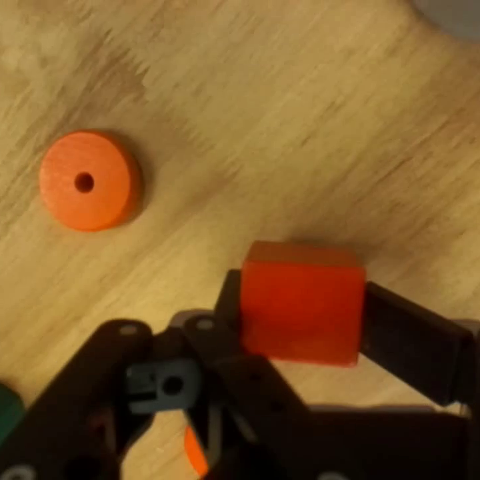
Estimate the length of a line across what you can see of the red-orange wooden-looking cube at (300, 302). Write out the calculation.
Physical span ≈ 3.4 cm
Endpoints: (240, 297), (362, 309)
Span in the image = √((362 - 240)² + (309 - 297)²) = 123 px
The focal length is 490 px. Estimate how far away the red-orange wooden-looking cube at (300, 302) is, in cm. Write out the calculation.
Depth = focal length × physical span / span in the image = 490 × 3.4 / 123 = 13.5 cm
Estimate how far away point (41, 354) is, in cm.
20.5
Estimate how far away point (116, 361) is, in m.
0.108
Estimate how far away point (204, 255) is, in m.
0.184
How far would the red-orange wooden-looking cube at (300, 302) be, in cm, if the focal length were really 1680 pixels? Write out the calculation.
Depth = focal length × physical span / span in the image = 1680 × 3.4 / 123 = 46.4 cm
